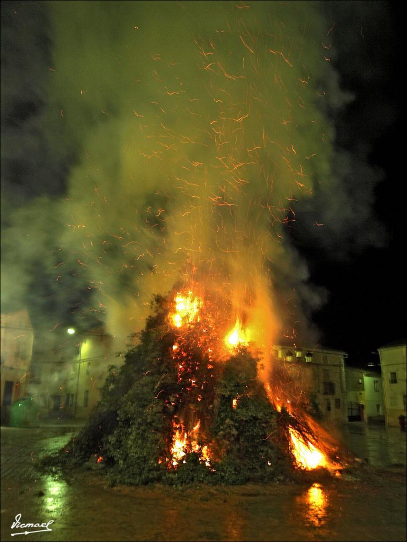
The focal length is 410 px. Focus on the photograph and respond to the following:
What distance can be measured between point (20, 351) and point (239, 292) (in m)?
18.4

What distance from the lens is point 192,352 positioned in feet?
34.9

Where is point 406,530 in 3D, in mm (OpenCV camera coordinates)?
(2977, 3817, 6059)

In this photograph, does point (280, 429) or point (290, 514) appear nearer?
point (290, 514)

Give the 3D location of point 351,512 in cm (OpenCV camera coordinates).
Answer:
(246, 402, 685)

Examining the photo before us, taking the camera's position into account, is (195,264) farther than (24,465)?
Yes

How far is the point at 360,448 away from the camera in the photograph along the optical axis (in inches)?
642

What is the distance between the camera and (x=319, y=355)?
110 ft

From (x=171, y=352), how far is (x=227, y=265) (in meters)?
4.16

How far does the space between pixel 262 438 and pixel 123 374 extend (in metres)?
3.92

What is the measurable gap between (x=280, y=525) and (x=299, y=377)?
332 inches

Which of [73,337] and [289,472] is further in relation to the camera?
[73,337]

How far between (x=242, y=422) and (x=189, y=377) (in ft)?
5.60

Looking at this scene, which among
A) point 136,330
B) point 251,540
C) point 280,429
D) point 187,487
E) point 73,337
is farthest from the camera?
point 73,337

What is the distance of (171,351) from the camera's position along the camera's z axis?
10.6 m

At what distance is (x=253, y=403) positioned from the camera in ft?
32.3

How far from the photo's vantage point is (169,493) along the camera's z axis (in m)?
7.95

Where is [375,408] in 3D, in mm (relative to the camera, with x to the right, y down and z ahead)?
(15747, 12593, 37781)

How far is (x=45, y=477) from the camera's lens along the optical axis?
8.98m

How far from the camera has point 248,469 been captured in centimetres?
916

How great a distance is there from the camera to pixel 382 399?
124 feet

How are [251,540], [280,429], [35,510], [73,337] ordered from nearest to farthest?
[251,540]
[35,510]
[280,429]
[73,337]

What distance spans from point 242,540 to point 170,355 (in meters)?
5.34
